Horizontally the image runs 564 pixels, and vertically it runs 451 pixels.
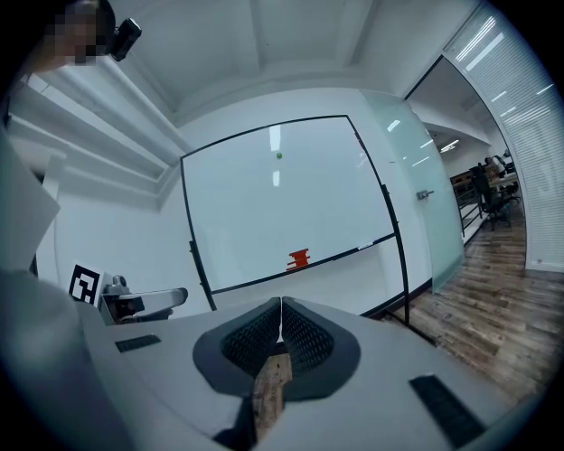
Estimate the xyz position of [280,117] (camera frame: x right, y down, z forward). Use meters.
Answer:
(-0.013, -1.030, 1.124)

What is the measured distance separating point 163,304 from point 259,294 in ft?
3.143

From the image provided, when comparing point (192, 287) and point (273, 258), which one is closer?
point (273, 258)

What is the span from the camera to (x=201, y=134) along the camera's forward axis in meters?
1.129

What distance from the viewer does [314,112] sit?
1129mm

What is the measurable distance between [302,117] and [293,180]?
2.914 ft

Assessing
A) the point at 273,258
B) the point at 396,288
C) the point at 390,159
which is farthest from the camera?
the point at 390,159

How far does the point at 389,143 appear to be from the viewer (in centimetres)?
109.7

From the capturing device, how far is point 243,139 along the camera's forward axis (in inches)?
30.11

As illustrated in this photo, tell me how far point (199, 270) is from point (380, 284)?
54.96 inches

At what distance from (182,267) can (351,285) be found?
1.454 m

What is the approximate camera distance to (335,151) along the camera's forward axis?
76.6 centimetres

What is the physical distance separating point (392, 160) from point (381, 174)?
0.848ft

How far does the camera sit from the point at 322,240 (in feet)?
2.360

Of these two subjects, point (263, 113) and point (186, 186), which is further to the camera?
point (263, 113)

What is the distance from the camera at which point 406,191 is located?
105.5cm

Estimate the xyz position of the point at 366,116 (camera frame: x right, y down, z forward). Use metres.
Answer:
(0.916, -1.201, 1.128)

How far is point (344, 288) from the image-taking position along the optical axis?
994 mm

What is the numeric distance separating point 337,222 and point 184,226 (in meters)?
1.202

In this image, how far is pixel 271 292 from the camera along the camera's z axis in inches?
39.24

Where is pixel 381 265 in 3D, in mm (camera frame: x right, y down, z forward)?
(868, 340, 1007)

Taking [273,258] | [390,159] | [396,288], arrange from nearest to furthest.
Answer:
[273,258]
[396,288]
[390,159]

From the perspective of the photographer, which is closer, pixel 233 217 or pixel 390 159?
pixel 233 217
